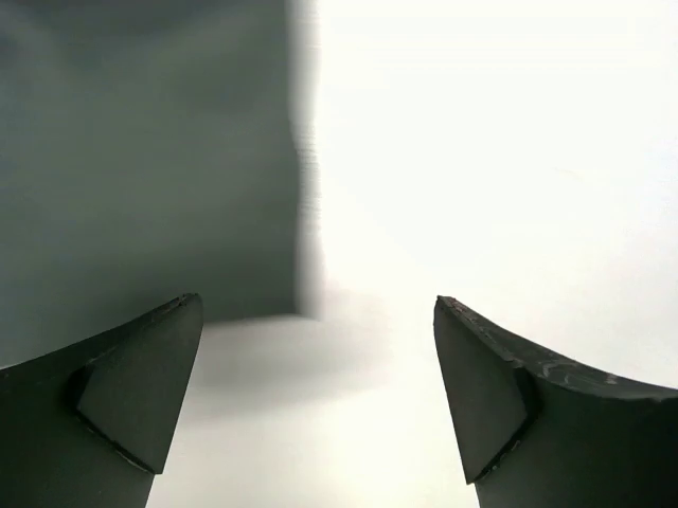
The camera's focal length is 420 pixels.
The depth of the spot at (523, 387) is 7.9 centimeters.
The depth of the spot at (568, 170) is 35.6 centimeters.
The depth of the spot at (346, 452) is 33.3 centimeters.
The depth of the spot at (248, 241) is 29.9 centimeters.
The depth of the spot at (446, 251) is 33.7 centimeters.
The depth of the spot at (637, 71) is 36.3 centimeters.
